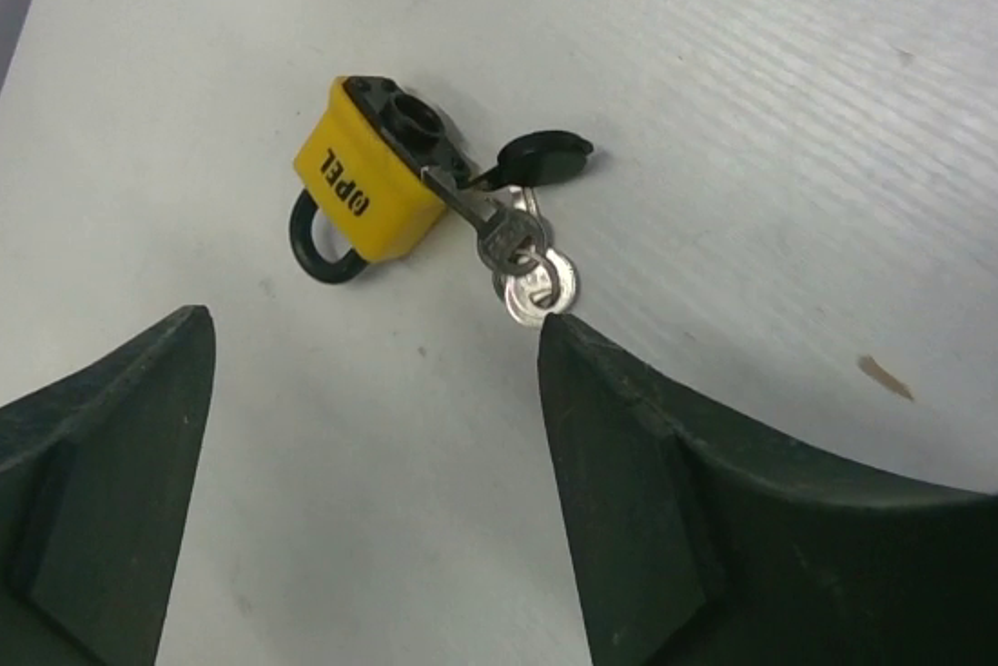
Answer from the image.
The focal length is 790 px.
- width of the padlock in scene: 4.7 cm
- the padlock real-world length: 6.8 cm
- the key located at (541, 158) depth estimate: 20.1 cm
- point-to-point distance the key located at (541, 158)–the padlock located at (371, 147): 5.0 cm
